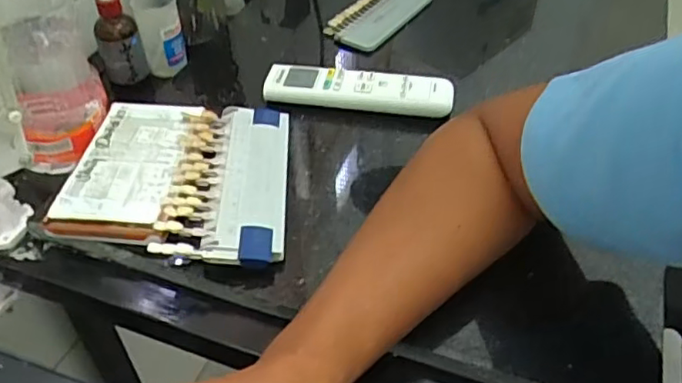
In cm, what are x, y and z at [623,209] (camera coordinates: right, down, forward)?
(15.0, 1.0, 32.3)

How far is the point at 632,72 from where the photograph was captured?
31.5 cm

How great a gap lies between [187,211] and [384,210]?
151 mm

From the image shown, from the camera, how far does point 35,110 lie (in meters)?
0.50

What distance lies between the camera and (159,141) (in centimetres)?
52.0

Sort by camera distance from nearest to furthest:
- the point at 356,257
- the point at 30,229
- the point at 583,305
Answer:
1. the point at 356,257
2. the point at 583,305
3. the point at 30,229

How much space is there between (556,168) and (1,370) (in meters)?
0.42

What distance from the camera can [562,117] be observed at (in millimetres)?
361

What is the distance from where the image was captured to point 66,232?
46.2 cm

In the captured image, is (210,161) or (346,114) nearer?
(210,161)

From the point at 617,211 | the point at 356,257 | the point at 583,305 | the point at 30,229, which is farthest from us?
the point at 30,229

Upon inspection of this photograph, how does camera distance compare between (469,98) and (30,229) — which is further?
(469,98)

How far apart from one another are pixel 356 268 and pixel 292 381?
0.08 metres

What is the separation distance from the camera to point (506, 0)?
141.0cm

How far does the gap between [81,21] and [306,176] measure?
0.940 ft

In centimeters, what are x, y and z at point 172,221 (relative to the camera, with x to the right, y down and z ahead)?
(-12.4, 2.2, 44.7)

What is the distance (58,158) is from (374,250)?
314mm

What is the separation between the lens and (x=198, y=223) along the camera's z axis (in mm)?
455

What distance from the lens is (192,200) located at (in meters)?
0.47

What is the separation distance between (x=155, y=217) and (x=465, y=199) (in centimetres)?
23.1

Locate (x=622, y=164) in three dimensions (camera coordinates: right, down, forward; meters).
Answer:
(0.146, -0.014, 0.317)

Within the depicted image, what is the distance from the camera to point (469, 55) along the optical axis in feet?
4.92

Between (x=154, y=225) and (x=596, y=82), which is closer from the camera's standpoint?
(x=596, y=82)
